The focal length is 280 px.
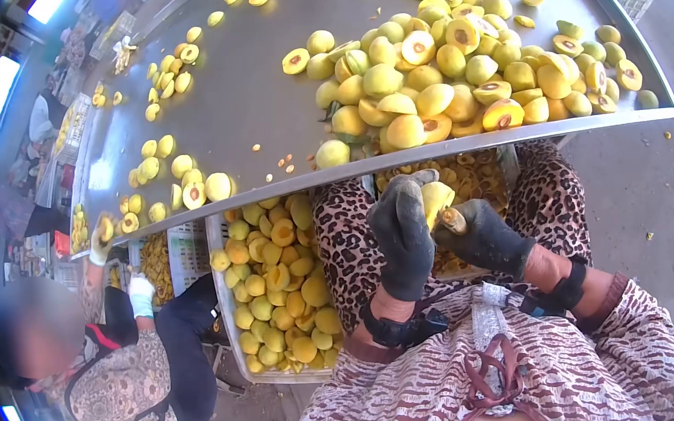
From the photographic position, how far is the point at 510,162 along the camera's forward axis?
19.93 inches

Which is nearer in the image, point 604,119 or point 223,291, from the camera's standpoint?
point 604,119

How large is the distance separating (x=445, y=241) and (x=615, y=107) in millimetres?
425

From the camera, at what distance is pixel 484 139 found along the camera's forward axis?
0.37 m

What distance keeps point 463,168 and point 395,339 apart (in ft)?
1.49

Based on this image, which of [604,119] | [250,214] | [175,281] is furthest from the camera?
[175,281]

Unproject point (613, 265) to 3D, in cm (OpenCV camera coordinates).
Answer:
(86.9, 18.5, 56.0)

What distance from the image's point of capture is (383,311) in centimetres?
30.9

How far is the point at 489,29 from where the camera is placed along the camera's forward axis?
381 millimetres

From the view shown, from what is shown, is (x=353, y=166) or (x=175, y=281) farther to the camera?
(x=175, y=281)

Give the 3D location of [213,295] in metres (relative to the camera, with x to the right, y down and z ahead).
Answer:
(-0.372, 0.244, 0.752)

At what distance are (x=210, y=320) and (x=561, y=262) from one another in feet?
2.74

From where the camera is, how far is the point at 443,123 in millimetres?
409

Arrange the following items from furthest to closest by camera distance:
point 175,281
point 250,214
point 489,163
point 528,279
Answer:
point 175,281
point 250,214
point 489,163
point 528,279

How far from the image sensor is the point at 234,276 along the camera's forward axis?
72.0 centimetres

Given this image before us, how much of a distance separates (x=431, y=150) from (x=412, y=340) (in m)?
0.27

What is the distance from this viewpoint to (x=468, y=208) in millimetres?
303

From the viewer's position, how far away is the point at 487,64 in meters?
0.37

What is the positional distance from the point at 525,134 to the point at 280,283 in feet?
1.89

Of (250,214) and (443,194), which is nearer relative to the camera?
(443,194)

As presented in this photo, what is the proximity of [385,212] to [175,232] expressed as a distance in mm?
837

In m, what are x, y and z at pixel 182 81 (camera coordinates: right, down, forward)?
(-0.483, -0.374, 0.694)

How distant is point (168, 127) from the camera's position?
0.74 m
